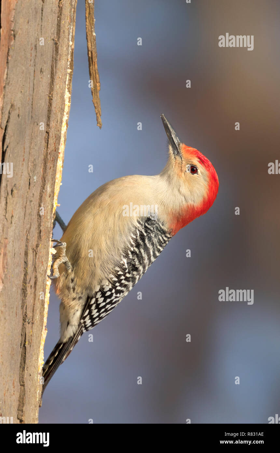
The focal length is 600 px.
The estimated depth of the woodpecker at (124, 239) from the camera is 37.5 centimeters.
